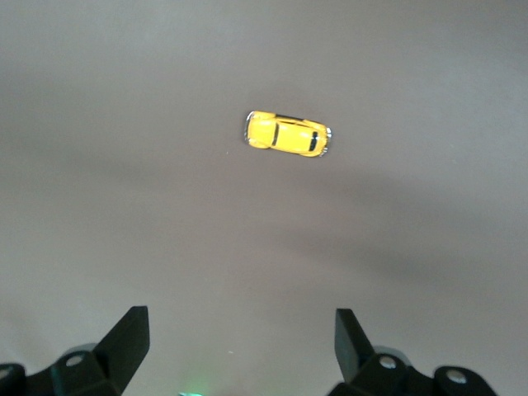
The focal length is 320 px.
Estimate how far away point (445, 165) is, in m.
0.44
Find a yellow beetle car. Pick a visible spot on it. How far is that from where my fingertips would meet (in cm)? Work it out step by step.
Where the fingertips would meet: at (245, 315), depth ≈ 16.4 cm
Yellow beetle car: at (305, 138), depth ≈ 40.6 cm
Ahead = object depth - fingertip depth = 40.6 - 16.4 = 24.2 cm
Right of the fingertips ≈ 6.1 cm
Down from the fingertips ≈ -13.7 cm
Total distance = √(ahead² + right² + down²) = √(24.2² + 6.1² + (-13.7)²) = 28.5 cm
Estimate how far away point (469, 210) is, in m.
0.46
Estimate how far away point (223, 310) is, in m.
0.54
